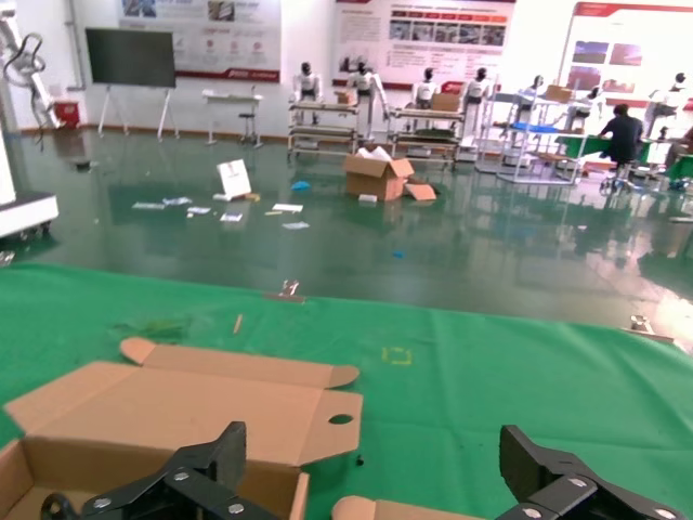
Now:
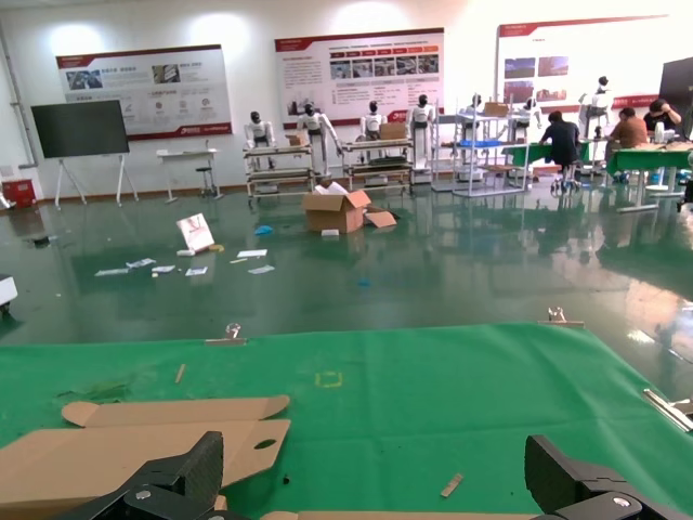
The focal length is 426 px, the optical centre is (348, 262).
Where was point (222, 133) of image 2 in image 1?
[270, 81]
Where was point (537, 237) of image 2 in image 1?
[575, 234]
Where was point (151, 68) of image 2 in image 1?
[206, 3]
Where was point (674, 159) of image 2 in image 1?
out of view
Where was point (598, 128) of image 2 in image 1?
[664, 128]
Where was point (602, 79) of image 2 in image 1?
[679, 76]
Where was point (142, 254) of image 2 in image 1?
[177, 192]
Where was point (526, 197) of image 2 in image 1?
[572, 191]
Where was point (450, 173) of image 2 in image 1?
[497, 155]
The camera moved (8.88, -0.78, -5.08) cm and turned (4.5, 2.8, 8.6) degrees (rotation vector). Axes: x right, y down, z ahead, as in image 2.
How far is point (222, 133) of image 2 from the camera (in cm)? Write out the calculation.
Match in image 1: (270, 81)
Lens distortion: small
Corrected for the turn = (270, 81) rotated by (-4.5, -2.8, -8.6) degrees = (227, 132)
Disparity in x = 227 − 222 = 5 px, too small to triangulate
Estimated depth ≈ 646.7 cm
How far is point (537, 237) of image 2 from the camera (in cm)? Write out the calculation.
Match in image 1: (575, 234)
Lens distortion: small
Corrected for the turn = (575, 234) rotated by (-4.5, -2.8, -8.6) degrees = (544, 237)
Disparity in x = 544 − 537 = 7 px, too small to triangulate
Estimated depth ≈ 431.0 cm
